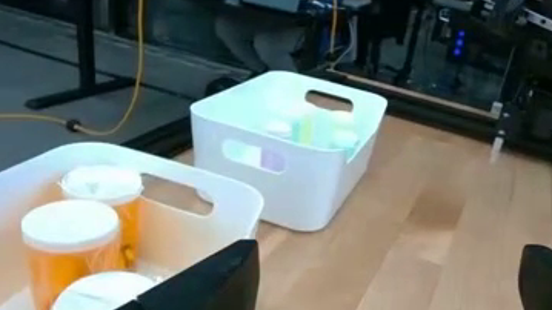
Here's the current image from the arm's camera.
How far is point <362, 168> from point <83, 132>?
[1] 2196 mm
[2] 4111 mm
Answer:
1
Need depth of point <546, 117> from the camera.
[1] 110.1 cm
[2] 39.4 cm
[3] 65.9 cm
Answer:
3
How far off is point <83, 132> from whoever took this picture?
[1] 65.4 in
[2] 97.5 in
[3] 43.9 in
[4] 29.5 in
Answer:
2
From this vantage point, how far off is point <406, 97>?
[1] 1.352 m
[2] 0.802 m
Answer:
2
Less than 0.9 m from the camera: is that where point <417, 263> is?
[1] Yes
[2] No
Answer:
1
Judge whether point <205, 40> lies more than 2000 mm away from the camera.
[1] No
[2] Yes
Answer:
2
